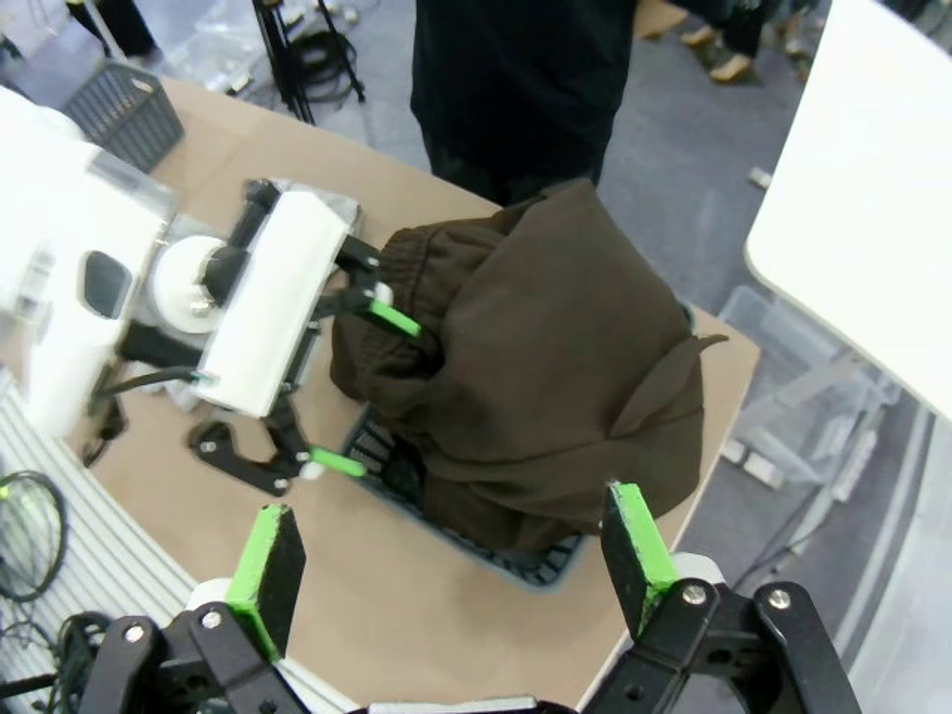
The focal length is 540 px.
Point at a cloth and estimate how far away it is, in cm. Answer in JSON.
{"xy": [481, 177], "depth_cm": 86.0}
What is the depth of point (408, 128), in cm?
184.8
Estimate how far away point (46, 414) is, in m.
0.166
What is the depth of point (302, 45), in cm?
204.0
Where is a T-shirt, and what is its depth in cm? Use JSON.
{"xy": [516, 78], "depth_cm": 62.8}
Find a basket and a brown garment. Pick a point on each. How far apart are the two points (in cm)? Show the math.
Basket: pixel (124, 118), depth ≈ 63.2 cm
Brown garment: pixel (546, 386), depth ≈ 36.2 cm
Offset across the image ≈ 69.8 cm
Depth offset = 63.2 − 36.2 = 27.0 cm
Straight-line distance = √(offset across the image² + depth offset²) = √(69.8² + 27.0²) = 74.8 cm
